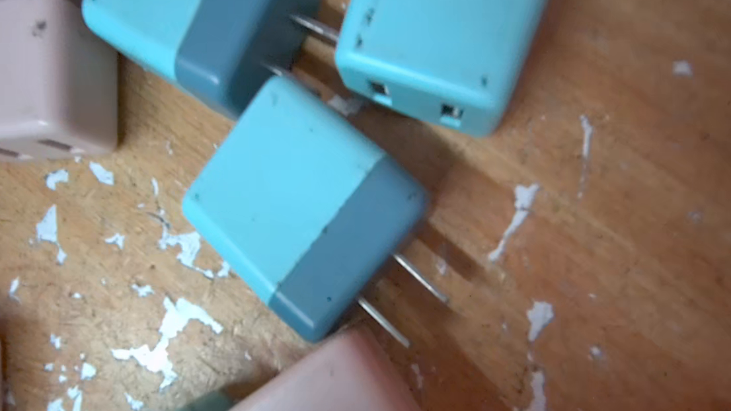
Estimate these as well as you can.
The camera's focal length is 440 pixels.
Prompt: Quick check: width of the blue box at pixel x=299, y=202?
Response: I'd put it at 4.4 cm.

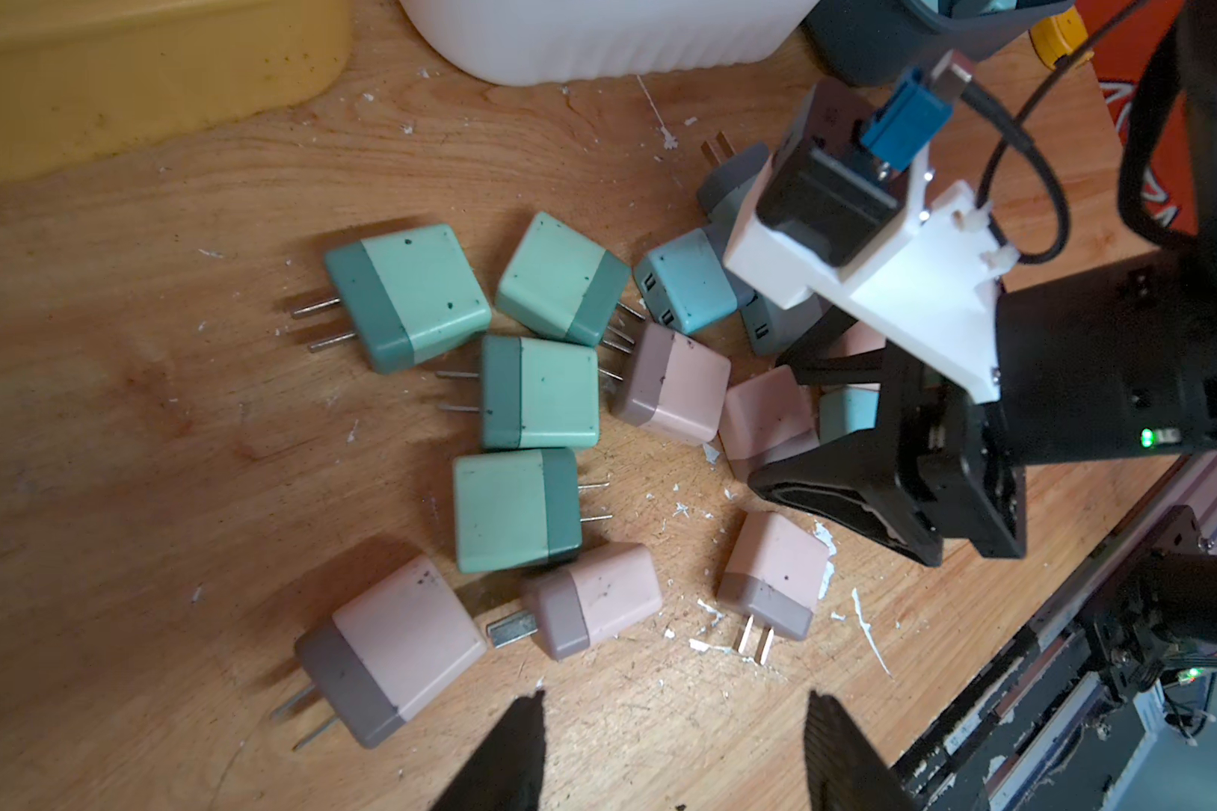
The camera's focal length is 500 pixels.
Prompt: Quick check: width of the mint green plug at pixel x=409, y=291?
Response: I'd put it at 4.5 cm.

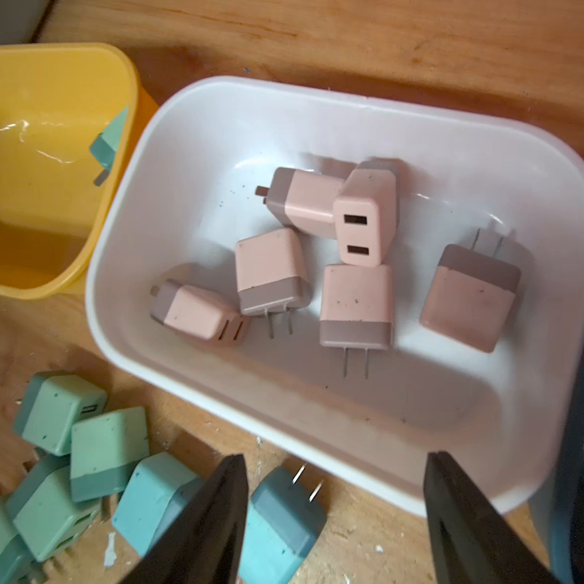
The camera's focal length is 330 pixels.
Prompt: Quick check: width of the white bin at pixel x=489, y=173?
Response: I'd put it at 16.0 cm.

